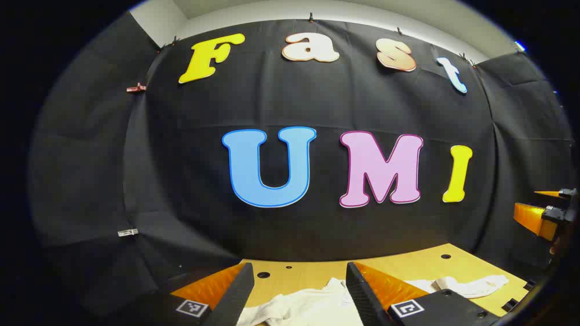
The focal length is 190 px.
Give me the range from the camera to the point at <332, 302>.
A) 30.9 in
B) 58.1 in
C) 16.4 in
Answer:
C
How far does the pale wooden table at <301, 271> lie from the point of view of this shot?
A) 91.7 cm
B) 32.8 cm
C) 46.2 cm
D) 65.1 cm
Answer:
D
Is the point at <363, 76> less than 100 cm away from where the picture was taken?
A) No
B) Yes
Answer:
B
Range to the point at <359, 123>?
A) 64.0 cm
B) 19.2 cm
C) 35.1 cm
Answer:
A
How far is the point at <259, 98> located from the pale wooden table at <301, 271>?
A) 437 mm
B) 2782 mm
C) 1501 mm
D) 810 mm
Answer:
D
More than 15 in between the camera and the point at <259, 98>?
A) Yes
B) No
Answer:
A
